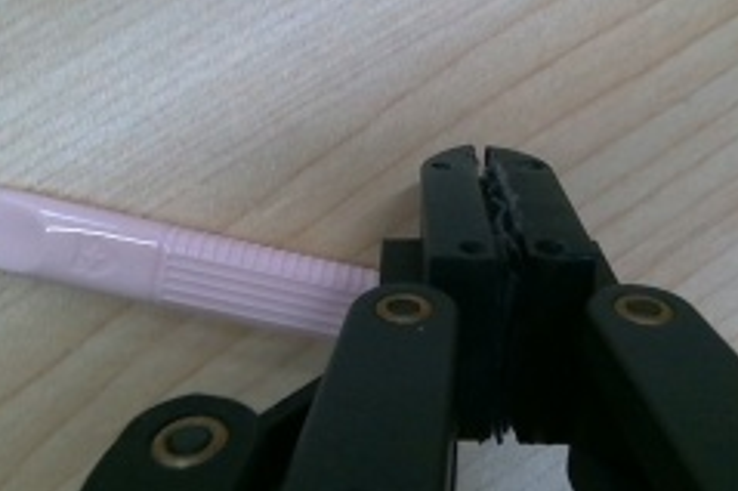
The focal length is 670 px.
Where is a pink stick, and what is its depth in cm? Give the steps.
Pixel: (50, 245)
Opposite edges: (54, 281), (70, 205)
Span in pixels = √((70 - 54)² + (281 - 205)²) = 78 px
True span ≈ 1.2 cm
Distance from the camera = focal length · true span / span in pixels = 670 · 1.2 / 78 = 10.3 cm
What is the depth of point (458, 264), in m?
0.076
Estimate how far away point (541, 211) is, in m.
0.083
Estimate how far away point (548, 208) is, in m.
0.084
